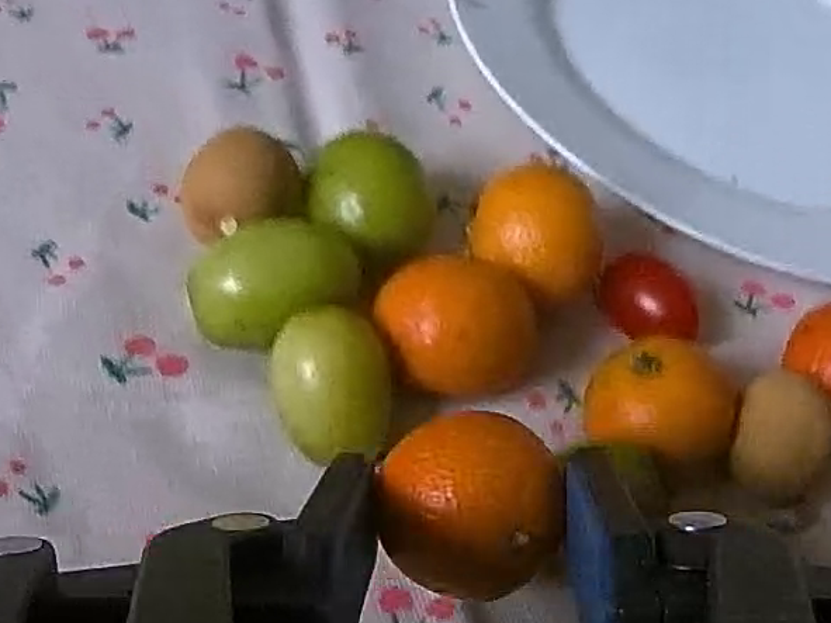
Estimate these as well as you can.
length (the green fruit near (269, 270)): 0.035 m
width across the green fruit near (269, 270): 0.021 m
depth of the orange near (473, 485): 0.138 m
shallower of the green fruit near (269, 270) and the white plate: The green fruit
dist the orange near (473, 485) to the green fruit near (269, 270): 0.084 m
